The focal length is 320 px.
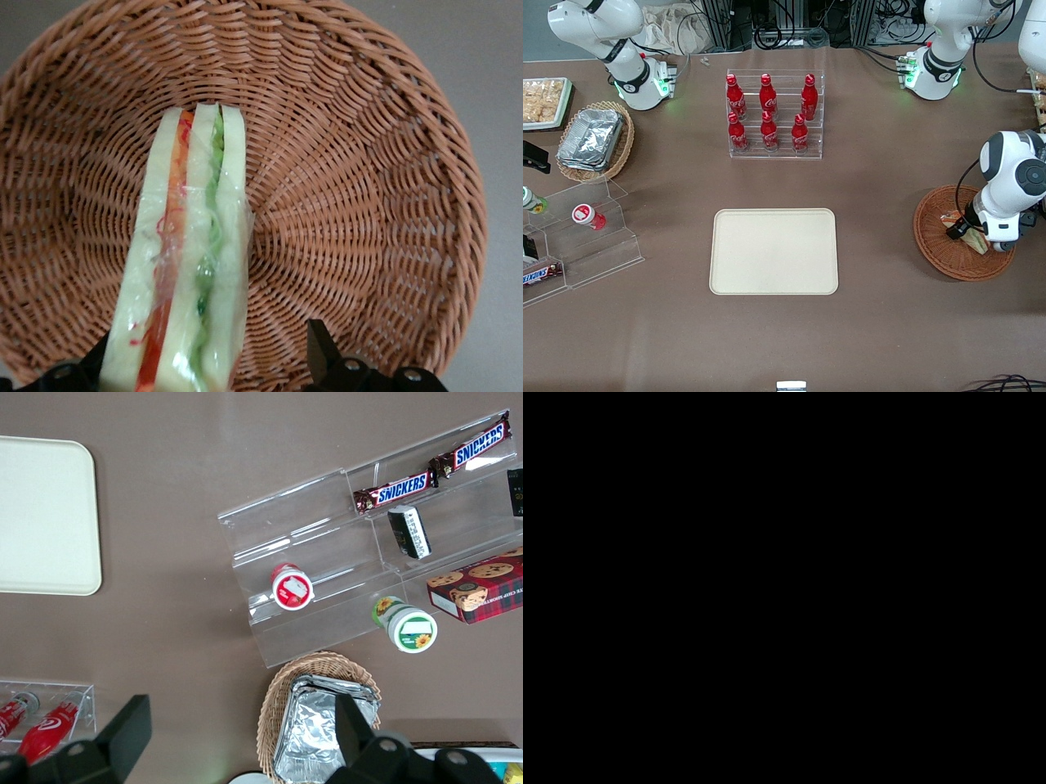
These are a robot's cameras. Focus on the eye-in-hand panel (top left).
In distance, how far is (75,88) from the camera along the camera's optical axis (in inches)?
7.34

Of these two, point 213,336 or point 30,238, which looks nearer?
point 213,336

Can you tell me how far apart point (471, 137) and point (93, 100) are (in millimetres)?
253

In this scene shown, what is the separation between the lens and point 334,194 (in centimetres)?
21.9

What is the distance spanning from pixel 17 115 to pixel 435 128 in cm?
22.9

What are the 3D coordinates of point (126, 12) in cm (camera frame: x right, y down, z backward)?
(-7.1, -9.7, -16.3)

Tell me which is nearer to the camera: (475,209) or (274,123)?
(475,209)

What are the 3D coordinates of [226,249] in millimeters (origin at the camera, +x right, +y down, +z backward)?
(-17, 22, -143)

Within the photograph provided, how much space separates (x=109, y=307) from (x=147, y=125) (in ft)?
0.424

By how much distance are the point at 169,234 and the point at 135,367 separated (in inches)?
2.01

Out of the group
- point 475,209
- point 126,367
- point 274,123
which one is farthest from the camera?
point 274,123

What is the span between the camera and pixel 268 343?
22.5 cm

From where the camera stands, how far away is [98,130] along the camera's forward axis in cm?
21.0

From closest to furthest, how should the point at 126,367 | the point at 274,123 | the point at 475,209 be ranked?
the point at 126,367
the point at 475,209
the point at 274,123

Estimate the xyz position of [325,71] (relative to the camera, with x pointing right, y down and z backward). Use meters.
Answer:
(0.037, -0.076, -0.187)

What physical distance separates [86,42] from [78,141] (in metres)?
0.065

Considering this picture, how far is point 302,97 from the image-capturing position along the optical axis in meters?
0.205

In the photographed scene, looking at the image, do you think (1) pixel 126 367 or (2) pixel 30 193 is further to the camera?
(2) pixel 30 193

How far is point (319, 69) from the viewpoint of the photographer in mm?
189

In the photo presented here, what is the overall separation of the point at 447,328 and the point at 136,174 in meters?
0.214

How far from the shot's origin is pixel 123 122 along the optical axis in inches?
8.37

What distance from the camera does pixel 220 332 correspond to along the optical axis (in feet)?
0.424

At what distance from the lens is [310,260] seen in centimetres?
22.6
